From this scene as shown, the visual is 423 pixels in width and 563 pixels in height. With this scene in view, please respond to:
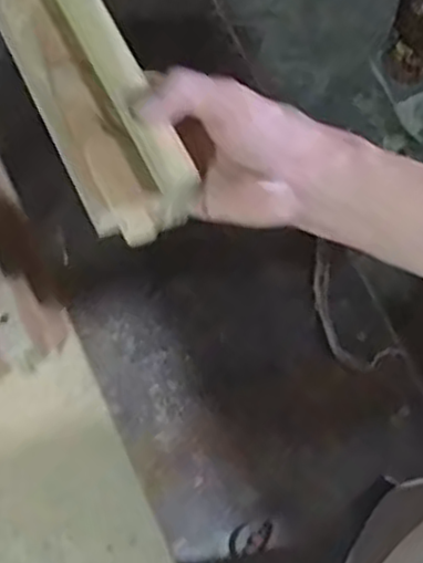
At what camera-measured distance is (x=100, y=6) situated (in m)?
0.487

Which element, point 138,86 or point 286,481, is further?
point 286,481

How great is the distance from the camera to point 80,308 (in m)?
1.426

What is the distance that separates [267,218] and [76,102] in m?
0.134

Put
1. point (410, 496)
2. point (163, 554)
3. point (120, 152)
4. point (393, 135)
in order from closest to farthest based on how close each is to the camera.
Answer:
point (120, 152)
point (163, 554)
point (410, 496)
point (393, 135)

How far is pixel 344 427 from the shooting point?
4.705ft

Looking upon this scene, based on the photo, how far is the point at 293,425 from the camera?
1432 mm

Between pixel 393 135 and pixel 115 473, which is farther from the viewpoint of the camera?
pixel 393 135

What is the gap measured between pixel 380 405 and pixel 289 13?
0.881m

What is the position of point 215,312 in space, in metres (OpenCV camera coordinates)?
(0.007, 0.059, 1.474)

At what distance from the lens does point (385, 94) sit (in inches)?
65.71

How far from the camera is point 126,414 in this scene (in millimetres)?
1387

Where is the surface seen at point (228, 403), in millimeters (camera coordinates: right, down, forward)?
(31, 223, 1437)

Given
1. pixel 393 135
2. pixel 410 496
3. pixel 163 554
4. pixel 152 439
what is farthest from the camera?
pixel 393 135

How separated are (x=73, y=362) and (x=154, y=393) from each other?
0.851 m

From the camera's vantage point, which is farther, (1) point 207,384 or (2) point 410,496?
(1) point 207,384

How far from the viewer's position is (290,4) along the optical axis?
1760 mm

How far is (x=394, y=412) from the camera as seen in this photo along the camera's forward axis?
56.48 inches

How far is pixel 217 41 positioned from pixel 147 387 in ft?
2.761

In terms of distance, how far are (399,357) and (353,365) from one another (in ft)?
0.266

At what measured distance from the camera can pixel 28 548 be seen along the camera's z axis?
1.746ft

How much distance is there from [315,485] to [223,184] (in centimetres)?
100.9

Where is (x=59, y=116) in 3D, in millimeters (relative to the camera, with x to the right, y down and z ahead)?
(-90, -97, 463)
